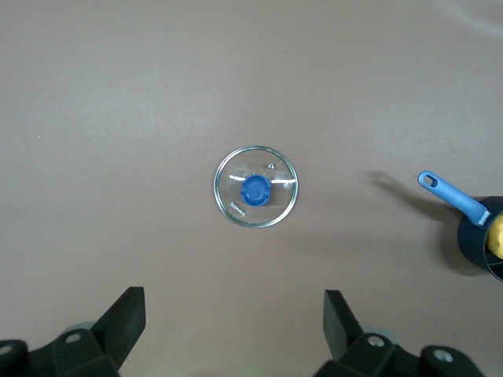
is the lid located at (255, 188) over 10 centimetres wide Yes.
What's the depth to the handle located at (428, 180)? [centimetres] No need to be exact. 57 centimetres.
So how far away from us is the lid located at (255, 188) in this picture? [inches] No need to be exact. 23 inches.
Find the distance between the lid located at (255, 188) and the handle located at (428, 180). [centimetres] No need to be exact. 33 centimetres.
